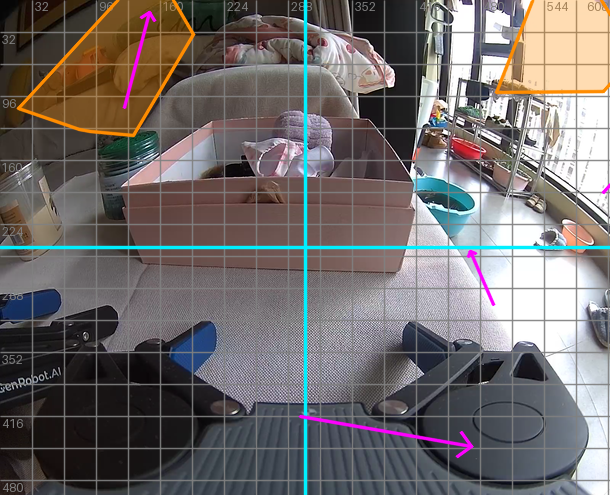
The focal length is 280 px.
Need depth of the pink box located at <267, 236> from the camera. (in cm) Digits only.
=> 17.8
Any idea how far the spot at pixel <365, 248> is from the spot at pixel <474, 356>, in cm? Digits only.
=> 11.3
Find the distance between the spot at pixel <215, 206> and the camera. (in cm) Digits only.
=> 16.7
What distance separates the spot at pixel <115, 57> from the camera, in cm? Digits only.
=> 75.4
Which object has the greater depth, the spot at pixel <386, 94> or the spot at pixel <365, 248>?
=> spot at pixel <386, 94>
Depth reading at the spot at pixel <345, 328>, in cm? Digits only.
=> 15.9
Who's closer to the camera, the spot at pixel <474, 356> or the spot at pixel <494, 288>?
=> spot at pixel <474, 356>
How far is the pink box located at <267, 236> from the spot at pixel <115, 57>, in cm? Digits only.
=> 128.4
